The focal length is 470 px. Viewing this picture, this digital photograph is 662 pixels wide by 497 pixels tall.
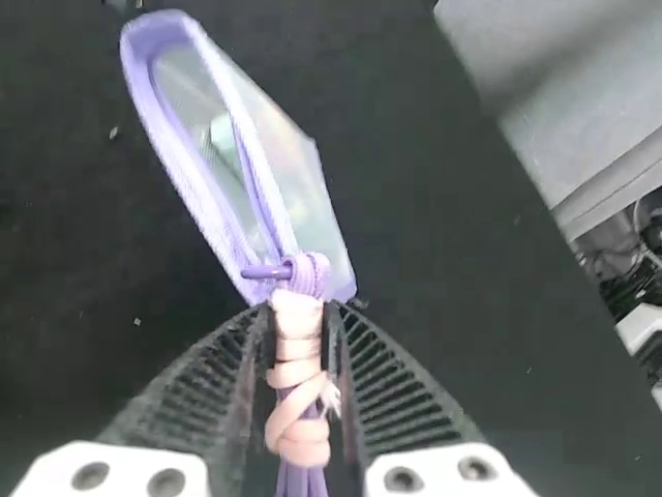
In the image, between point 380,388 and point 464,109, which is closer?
point 380,388

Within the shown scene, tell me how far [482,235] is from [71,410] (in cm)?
29.4

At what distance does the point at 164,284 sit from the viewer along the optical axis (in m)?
0.280

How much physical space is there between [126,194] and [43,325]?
86 millimetres

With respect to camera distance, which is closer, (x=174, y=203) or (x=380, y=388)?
(x=380, y=388)

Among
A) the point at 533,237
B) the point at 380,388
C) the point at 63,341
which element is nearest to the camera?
the point at 380,388

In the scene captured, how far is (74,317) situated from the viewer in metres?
0.262

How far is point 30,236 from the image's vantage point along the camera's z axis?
26.2 centimetres

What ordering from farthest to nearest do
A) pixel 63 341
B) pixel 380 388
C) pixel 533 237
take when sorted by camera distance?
pixel 533 237, pixel 63 341, pixel 380 388

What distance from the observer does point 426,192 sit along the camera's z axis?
0.352 meters

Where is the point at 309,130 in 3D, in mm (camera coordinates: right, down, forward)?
(-20, -83, 330)

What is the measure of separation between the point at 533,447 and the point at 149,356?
27.0 centimetres

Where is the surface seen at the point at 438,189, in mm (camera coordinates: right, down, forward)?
(76, -45, 355)

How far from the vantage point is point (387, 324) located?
0.320 m

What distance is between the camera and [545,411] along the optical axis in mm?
346

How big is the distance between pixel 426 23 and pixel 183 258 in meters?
0.266

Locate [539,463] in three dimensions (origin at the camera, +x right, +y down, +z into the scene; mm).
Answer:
(144, 154, 336)

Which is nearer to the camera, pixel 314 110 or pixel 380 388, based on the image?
pixel 380 388

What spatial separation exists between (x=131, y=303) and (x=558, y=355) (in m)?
0.306

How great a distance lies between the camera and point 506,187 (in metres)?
0.375

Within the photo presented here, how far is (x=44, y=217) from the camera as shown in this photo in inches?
10.47

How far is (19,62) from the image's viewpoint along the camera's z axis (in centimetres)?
27.6

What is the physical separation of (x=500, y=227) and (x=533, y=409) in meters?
0.138
